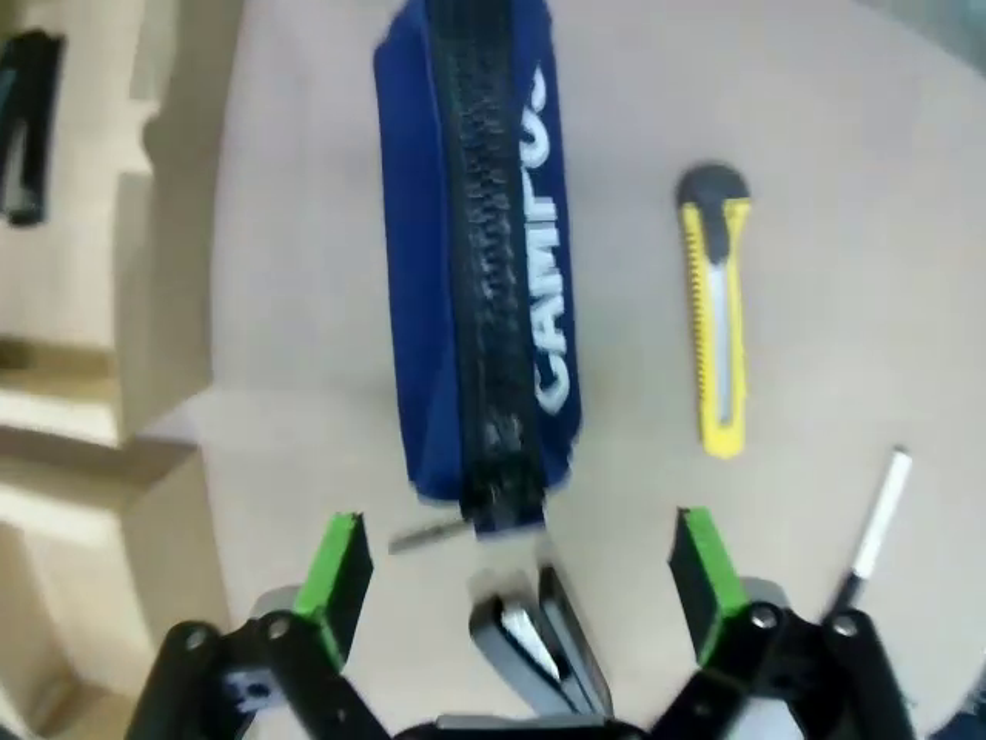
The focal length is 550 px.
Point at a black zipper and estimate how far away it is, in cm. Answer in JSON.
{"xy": [470, 30], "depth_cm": 16.0}
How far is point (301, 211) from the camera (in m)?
0.25
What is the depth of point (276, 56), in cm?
22.9
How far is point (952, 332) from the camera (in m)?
0.27
